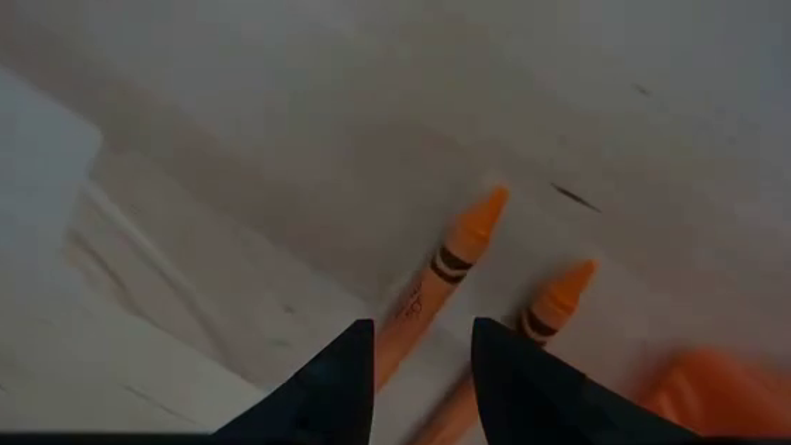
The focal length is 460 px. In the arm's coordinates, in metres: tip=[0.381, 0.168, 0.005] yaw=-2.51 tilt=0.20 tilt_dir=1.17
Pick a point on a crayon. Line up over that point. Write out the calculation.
Crayon: at (465, 244)
Going straight down, the gripper lands at: (427, 312)
Offset right in the picture ≈ 0.008 m
Offset up in the picture ≈ 0.020 m
Picture right, in the arm's axes = (cos(yaw), sin(yaw)) = (cos(-2.51), sin(-2.51)) = (-0.807, -0.590)
Picture up, in the arm's axes = (-sin(yaw), cos(yaw)) = (0.590, -0.807)
Move = offset right * picture right + offset up * picture up = 0.008 * (-0.807, -0.590) + 0.020 * (0.590, -0.807) = (0.005, -0.021) m
New position = tip + move = (0.381, 0.168) + (0.005, -0.021) = (0.386, 0.147) m
Length of the move = sqrt(0.005^2 + (-0.021)^2) = 0.022 m
Lined up to begin with (within 0.02 m)? 0.022 >= 0.02, so no
